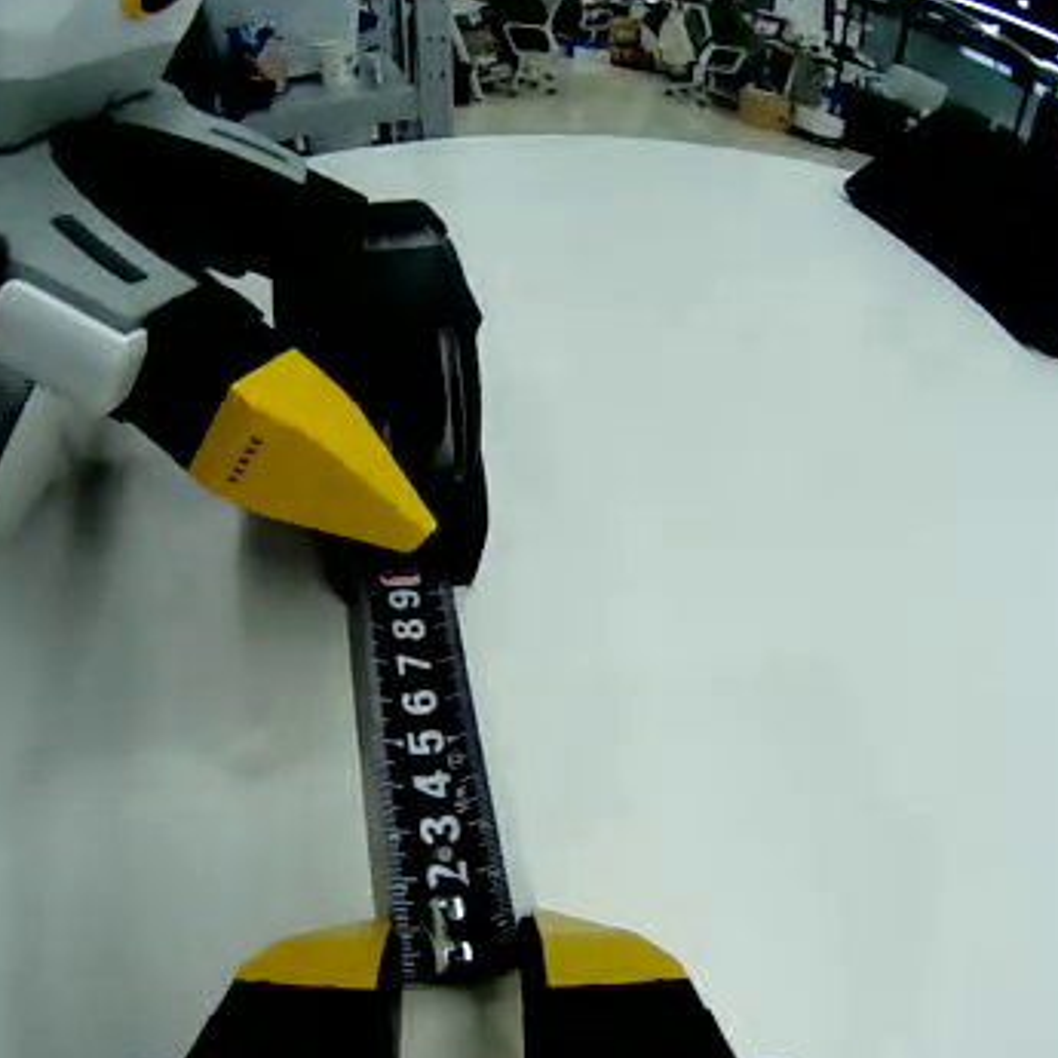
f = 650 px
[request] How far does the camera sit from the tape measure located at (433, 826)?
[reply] 124 millimeters
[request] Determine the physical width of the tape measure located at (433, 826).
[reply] 24 millimeters
